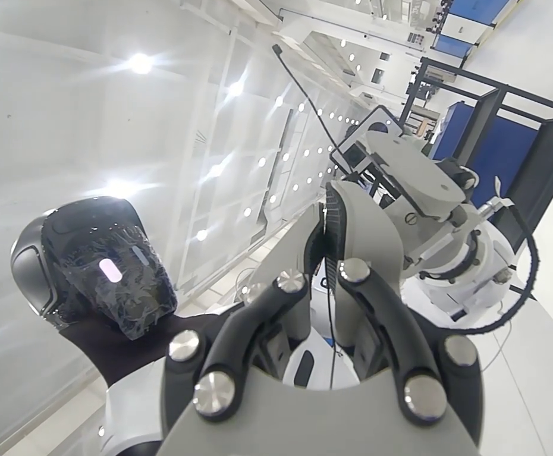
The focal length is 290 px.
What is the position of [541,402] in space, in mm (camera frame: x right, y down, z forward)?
(1212, 819, 1156)

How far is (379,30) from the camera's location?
4.09 m

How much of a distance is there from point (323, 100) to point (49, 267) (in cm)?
678.1

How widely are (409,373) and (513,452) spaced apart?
186.0 centimetres

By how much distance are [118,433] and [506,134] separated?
1.94 m

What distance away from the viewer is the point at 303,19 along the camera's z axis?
4.21m

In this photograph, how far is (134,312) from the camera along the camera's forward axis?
438 mm

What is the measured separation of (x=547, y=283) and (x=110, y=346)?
806 mm

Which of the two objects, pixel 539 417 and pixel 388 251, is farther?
pixel 539 417

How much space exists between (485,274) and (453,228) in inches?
4.93

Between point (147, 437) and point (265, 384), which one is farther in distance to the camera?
point (147, 437)

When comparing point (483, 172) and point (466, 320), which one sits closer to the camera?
point (466, 320)

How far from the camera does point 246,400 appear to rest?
0.211 feet

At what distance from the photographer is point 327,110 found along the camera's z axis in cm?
635.7

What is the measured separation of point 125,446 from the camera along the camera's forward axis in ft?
1.09

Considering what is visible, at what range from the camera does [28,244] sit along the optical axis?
1.351 feet

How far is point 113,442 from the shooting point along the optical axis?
34.7 cm

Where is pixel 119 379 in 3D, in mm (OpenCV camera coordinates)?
(-218, 211, 430)

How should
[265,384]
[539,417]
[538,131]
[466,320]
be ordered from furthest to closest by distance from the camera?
[538,131], [539,417], [466,320], [265,384]

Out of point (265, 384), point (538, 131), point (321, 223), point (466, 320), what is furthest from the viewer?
point (538, 131)

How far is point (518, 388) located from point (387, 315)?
1.95m

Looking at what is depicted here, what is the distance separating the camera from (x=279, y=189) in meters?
7.04

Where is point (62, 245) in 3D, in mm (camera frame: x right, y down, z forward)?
(-286, 23, 407)
